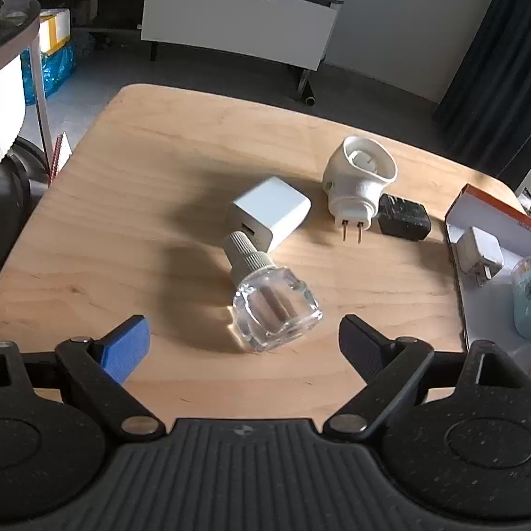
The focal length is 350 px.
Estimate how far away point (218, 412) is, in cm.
17.4
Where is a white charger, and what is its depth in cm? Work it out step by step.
Pixel: (269, 210)
Opposite edges: (246, 192), (289, 234)
Span in the image = √((289 − 246)² + (234 − 192)²) = 60 px
True span ≈ 4.3 cm
Distance = focal length × true span ÷ span in the image = 350 × 4.3 ÷ 60 = 25.1 cm
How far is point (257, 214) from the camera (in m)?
0.239
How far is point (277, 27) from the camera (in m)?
0.952
